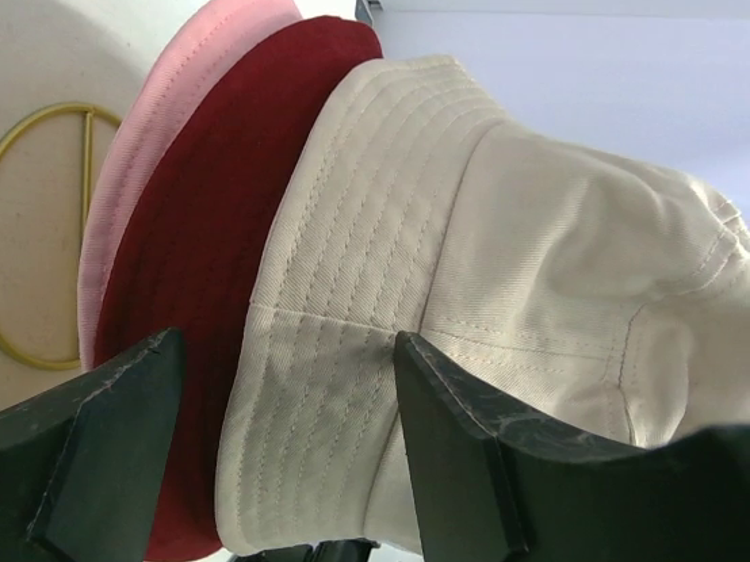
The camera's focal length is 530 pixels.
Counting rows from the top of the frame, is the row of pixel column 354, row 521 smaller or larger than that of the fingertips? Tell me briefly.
The row number is larger for pixel column 354, row 521.
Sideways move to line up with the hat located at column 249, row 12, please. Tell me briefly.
About 1.5cm to the left.
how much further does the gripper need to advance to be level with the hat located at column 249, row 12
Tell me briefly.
The hat located at column 249, row 12: 10.1cm.
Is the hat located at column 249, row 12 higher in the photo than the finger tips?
Yes.
